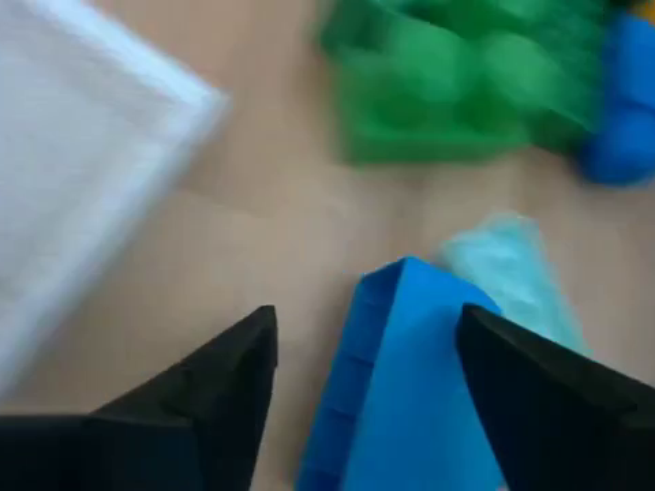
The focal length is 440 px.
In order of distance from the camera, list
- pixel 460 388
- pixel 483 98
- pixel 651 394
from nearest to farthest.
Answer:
1. pixel 651 394
2. pixel 460 388
3. pixel 483 98

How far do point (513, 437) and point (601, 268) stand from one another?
0.373ft

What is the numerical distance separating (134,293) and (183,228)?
21 millimetres

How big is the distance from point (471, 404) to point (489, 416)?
1.7cm

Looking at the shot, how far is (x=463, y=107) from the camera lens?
0.139 meters

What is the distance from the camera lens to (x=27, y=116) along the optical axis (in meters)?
0.111

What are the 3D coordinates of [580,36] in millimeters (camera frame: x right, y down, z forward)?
(90, -75, 157)

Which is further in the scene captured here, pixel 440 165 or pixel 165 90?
pixel 440 165

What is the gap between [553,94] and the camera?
148 millimetres

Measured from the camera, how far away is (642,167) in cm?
16.1

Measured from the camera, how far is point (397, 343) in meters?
0.102

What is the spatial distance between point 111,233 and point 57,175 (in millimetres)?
20

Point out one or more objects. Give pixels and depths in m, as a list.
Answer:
- pale teal brick (515,280): 0.134 m
- blue brick (396,375): 0.100 m

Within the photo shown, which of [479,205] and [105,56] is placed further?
[479,205]

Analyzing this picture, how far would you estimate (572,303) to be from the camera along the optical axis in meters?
0.158

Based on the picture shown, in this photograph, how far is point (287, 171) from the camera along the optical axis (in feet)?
0.432

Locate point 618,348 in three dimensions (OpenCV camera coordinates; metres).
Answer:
(0.106, 0.037, 0.160)

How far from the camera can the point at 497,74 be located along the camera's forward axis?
130 millimetres
